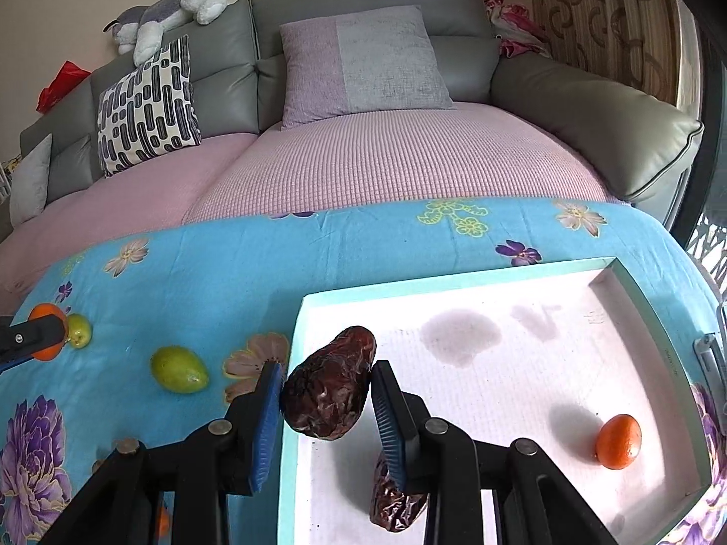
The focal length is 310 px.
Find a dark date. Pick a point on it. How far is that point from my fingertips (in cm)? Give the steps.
Where the fingertips would meet: at (326, 375), depth ~ 12.9 cm
Dark date: at (323, 397), depth ~ 10.5 cm
Ahead = object depth - fingertip depth = 10.5 - 12.9 = -2.4 cm
Right of the fingertips ~ -0.1 cm
Down from the fingertips ~ 0.1 cm
Distance = sqrt(ahead**2 + right**2 + down**2) = sqrt((-2.4)**2 + (-0.1)**2 + 0.1**2) = 2.4 cm
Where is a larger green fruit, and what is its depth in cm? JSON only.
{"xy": [178, 369], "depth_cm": 21.0}
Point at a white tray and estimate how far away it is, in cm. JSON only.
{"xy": [541, 351], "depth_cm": 18.3}
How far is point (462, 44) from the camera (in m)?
0.625
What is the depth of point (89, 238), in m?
0.516
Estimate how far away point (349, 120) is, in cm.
58.9
